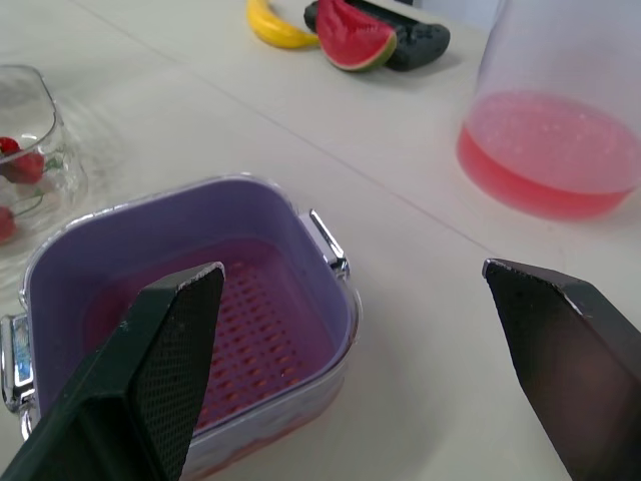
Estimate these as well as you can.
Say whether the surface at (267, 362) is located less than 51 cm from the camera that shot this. yes
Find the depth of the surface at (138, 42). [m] 0.539
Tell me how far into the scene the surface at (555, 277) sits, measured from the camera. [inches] 3.1
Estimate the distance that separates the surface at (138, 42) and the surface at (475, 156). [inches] 18.7
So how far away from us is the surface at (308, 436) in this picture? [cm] 21.3
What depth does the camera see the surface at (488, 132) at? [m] 0.332
